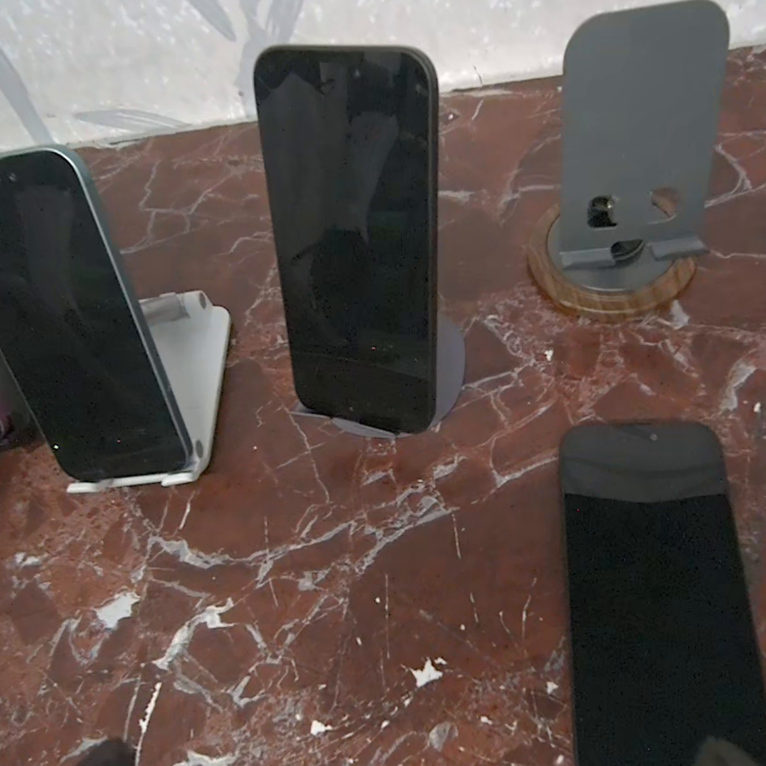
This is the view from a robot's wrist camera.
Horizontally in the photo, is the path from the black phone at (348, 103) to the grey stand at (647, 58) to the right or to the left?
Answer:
right
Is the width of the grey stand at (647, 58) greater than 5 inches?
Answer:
No.
